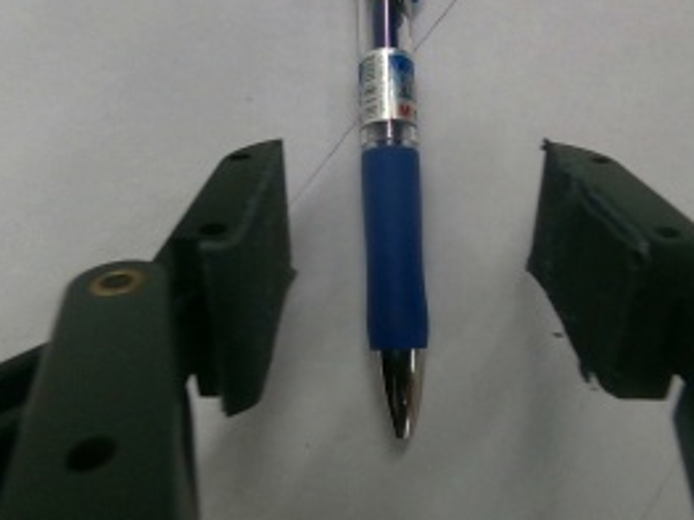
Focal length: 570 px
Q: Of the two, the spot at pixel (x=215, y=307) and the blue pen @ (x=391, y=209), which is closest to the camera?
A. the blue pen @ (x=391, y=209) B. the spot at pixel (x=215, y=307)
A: B
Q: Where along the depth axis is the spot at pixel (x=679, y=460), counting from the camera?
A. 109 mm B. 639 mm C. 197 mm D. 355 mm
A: A
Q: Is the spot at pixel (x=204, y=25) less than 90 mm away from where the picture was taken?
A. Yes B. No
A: B
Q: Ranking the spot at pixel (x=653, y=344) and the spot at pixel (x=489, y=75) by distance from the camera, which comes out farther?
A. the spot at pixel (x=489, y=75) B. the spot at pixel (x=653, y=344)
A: A
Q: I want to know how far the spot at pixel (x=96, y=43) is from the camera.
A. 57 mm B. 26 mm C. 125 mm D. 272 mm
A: C
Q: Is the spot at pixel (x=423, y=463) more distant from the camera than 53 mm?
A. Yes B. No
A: A
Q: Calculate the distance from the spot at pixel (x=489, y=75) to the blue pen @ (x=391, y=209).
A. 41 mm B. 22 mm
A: A
